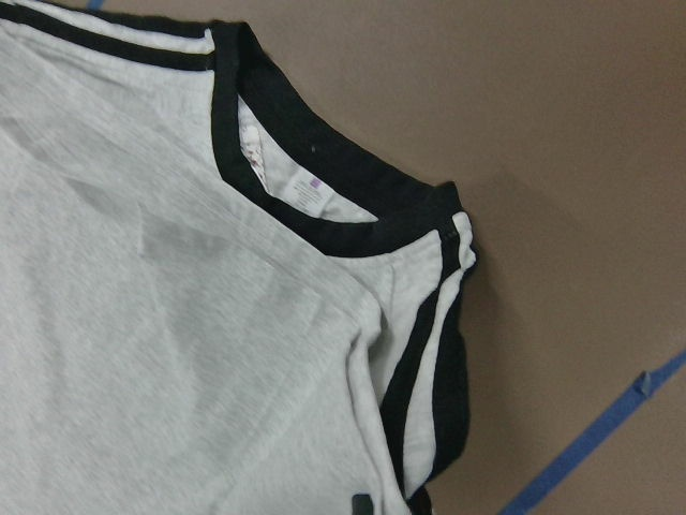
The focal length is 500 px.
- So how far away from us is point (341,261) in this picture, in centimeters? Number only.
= 28.6
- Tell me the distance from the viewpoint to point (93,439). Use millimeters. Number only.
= 326
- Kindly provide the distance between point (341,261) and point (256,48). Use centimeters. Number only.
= 13.8
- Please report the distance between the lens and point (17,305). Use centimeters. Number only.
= 33.8
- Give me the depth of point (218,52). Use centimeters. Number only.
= 30.3
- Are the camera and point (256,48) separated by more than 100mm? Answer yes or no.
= Yes.
